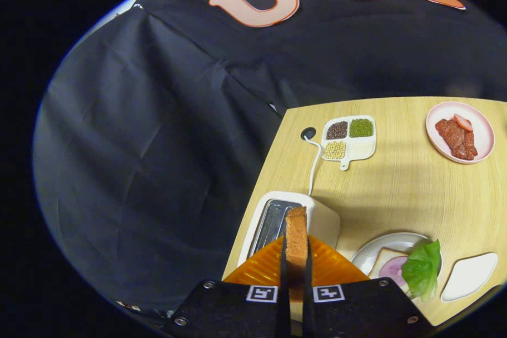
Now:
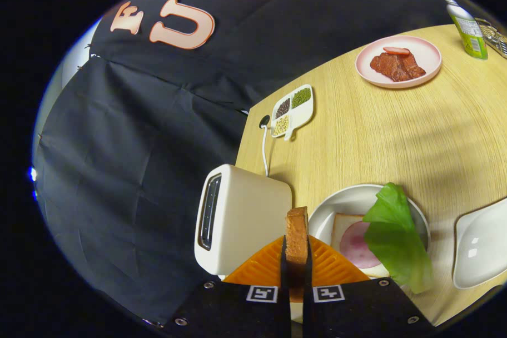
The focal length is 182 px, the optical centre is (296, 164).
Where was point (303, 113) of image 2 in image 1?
[362, 147]
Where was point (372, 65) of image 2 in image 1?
[438, 126]
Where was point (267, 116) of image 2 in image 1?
[312, 129]
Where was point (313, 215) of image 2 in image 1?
[365, 248]
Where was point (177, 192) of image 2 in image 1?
[179, 175]
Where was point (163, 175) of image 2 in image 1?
[169, 154]
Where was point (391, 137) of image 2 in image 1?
[436, 200]
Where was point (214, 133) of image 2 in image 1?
[235, 121]
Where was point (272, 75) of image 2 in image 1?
[321, 83]
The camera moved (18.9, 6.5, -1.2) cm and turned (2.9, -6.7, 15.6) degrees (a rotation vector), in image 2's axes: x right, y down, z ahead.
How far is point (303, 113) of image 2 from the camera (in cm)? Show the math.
Same point in image 1: (362, 147)
Lens distortion: too large to triangulate
Depth ≈ 44.2 cm
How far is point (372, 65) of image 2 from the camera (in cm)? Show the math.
Same point in image 1: (438, 126)
Lens distortion: too large to triangulate
Depth ≈ 33.7 cm
